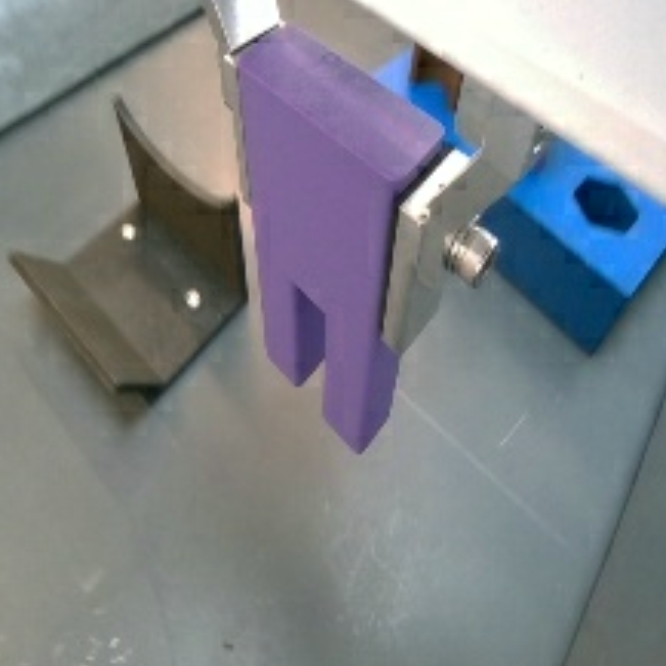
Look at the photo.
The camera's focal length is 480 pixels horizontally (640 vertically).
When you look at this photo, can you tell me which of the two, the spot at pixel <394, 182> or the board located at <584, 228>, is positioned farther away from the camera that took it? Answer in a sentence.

That's the board located at <584, 228>.

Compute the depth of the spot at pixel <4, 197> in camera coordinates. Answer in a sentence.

Its depth is about 38.5 cm.

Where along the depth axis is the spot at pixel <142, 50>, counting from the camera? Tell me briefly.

49.3 cm or so.

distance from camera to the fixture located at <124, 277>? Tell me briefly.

About 34.2 cm from the camera.

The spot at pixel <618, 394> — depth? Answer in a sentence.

The depth is 32.6 cm.

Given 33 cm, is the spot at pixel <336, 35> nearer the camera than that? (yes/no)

no

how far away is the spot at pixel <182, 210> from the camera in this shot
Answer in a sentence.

The camera is 33.1 cm from the spot at pixel <182, 210>.

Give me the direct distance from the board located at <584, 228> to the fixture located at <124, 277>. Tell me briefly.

32.1 cm or so.

